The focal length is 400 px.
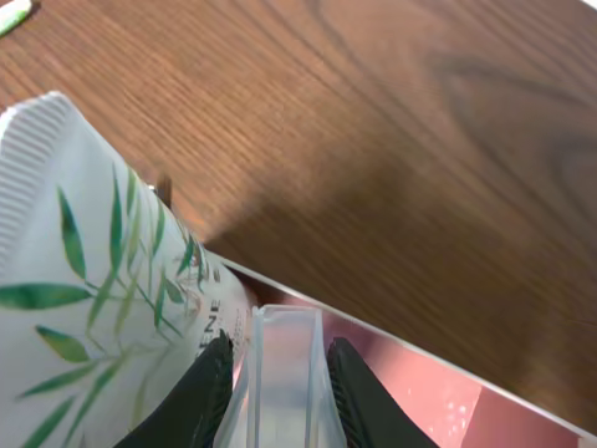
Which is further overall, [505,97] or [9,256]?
[505,97]

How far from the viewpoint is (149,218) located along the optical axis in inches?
3.85

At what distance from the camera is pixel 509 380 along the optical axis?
244 mm

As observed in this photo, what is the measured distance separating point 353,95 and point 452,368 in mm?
181

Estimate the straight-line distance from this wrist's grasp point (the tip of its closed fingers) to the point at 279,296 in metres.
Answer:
0.152

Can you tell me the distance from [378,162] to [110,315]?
0.684ft

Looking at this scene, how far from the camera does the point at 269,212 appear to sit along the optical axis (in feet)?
0.833

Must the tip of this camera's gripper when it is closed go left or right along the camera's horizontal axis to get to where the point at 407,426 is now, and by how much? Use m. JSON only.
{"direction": "right", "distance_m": 0.020}

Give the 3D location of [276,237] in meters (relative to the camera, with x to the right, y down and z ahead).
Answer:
(-0.014, 0.008, 0.252)

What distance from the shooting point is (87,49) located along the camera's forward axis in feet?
0.876

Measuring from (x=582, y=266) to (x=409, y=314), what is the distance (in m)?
0.113

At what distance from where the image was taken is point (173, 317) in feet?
0.377

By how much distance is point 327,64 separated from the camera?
27.1 cm

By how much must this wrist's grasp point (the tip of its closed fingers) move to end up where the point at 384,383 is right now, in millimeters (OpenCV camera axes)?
(55, 59, 144)

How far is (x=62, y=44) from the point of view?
267 millimetres

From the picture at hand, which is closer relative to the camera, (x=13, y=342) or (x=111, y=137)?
(x=13, y=342)

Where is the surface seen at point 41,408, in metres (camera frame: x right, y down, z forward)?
(-0.044, 0.032, 0.067)

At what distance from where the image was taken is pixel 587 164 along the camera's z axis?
0.876ft

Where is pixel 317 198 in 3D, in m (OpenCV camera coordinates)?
(0.012, -0.016, 0.257)

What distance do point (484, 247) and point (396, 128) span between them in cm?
9.3

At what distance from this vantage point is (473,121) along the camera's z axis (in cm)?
26.9

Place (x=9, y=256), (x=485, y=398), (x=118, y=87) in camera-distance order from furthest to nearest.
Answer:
(x=118, y=87)
(x=485, y=398)
(x=9, y=256)

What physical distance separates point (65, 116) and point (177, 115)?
0.206 meters

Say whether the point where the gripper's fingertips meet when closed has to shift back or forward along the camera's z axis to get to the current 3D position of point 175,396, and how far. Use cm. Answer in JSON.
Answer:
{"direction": "back", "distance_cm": 3.0}

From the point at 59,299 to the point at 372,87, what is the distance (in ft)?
0.800

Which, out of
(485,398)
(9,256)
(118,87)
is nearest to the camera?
(9,256)
